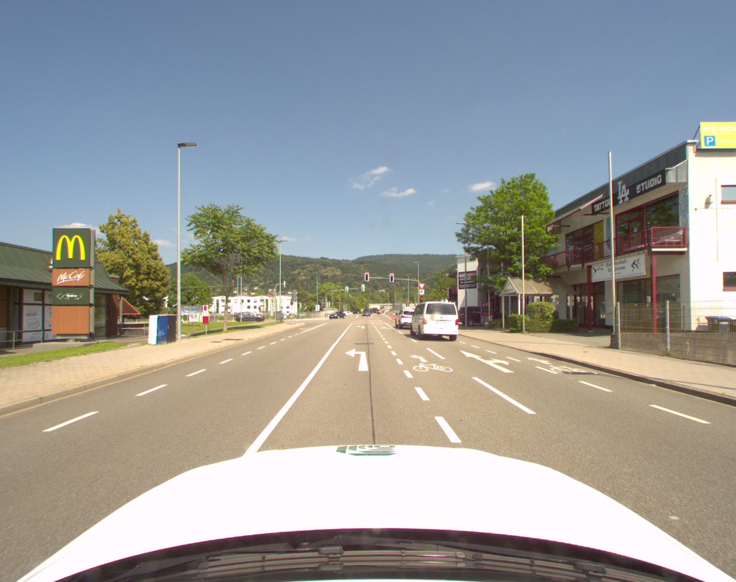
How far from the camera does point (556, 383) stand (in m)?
7.54

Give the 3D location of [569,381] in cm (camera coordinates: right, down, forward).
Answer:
(431, 192, 778)

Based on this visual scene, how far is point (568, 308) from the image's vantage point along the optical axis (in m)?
27.0

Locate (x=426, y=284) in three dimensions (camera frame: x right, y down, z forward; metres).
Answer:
(7.31, -0.74, 45.73)

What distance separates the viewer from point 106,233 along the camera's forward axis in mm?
38732

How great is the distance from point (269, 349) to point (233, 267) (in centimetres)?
1255

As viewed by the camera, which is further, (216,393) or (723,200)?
(723,200)

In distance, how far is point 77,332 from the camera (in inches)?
553

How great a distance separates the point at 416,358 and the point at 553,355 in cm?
482

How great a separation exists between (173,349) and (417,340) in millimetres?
10537

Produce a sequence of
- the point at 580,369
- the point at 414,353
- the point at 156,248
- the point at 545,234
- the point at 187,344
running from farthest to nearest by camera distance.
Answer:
1. the point at 156,248
2. the point at 545,234
3. the point at 187,344
4. the point at 414,353
5. the point at 580,369

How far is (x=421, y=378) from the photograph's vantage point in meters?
7.76

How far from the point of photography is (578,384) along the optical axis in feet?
24.5

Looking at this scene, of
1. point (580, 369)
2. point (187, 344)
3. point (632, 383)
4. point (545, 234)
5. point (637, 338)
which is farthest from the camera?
point (545, 234)

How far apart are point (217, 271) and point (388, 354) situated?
17.8 meters

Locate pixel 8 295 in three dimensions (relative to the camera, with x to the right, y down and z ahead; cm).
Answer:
(-1833, 23, 1812)

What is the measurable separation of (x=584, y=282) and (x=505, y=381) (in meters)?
21.3

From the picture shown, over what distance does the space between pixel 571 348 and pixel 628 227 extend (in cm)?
1254

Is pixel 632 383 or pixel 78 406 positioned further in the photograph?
pixel 632 383

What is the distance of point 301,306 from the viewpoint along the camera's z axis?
225 ft

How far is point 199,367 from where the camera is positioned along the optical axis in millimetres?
9884

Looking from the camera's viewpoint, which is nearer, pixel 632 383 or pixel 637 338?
pixel 632 383

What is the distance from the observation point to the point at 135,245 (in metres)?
40.2
